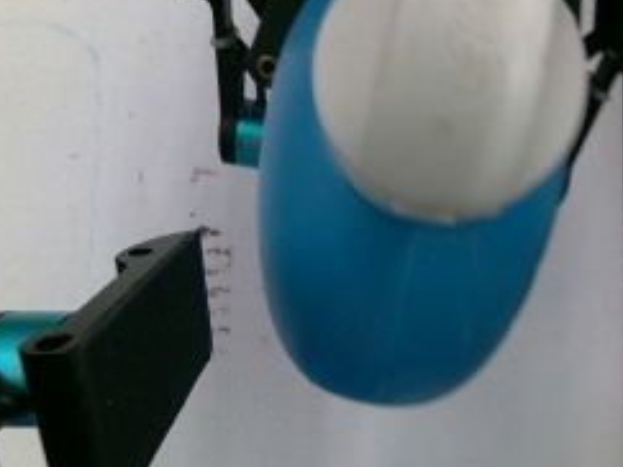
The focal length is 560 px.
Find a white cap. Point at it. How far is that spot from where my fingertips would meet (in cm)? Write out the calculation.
Where the fingertips would meet: pixel (432, 286), depth: about 11.4 cm
White cap: pixel (449, 75), depth: about 6.4 cm
Forward = object depth - fingertip depth = 6.4 - 11.4 = -5.0 cm
Right of the fingertips: about -0.2 cm
Down from the fingertips: about -2.7 cm
Distance = sqrt(forward^2 + right^2 + down^2) = sqrt((-5.0)^2 + (-0.2)^2 + (-2.7)^2) = 5.7 cm
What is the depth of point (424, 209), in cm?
7.2
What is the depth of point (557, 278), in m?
0.317
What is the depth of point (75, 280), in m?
0.304
